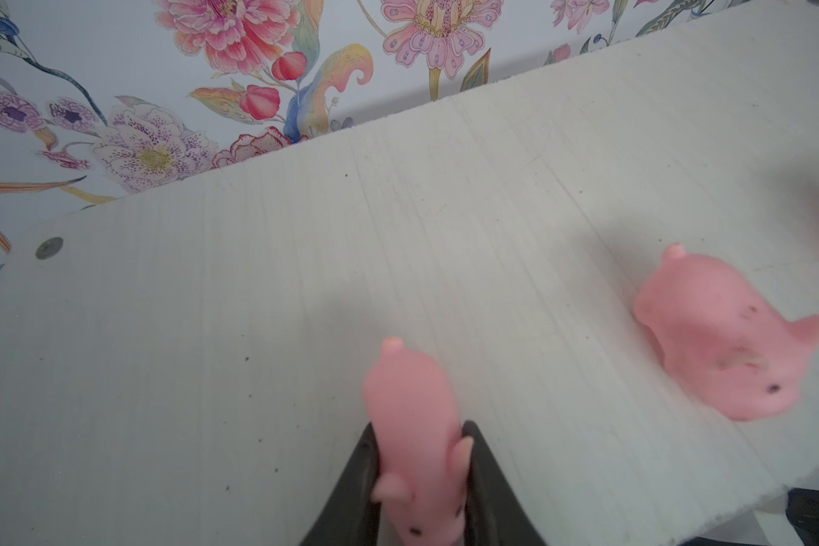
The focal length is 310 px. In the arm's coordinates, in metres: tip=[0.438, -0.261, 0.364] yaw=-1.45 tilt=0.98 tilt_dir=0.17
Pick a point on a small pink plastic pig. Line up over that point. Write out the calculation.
Small pink plastic pig: at (731, 349)
Where the gripper would land: (421, 443)
Error right in the image ≈ 0.087 m
Error up in the image ≈ 0.019 m
Image right, in the arm's axes = (cos(yaw), sin(yaw)) = (cos(-1.45), sin(-1.45)) = (0.121, -0.993)
Image up, in the arm's axes = (-sin(yaw), cos(yaw)) = (0.993, 0.121)
Move = error right × image right + error up × image up = 0.087 × (0.121, -0.993) + 0.019 × (0.993, 0.121) = (0.029, -0.084) m
Goal = tip + move = (0.438, -0.261) + (0.029, -0.084) = (0.467, -0.345) m
Distance to move = √(0.029² + (-0.084)²) = 0.089 m
Lined up to begin with (within 0.02 m)? 0.089 ≥ 0.02, so no
